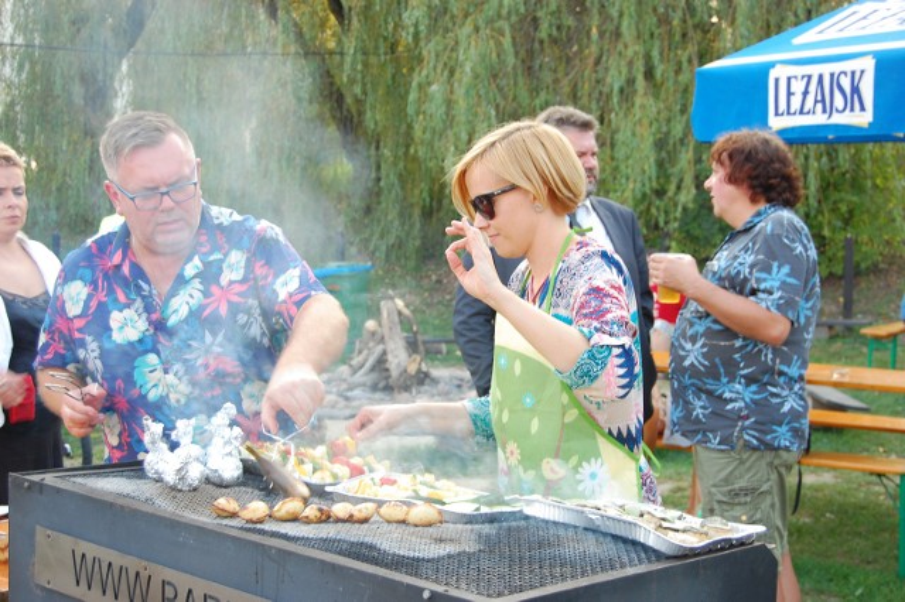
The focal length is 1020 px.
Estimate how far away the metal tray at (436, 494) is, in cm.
204.1
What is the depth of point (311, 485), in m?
2.488
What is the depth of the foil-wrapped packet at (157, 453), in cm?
242.2
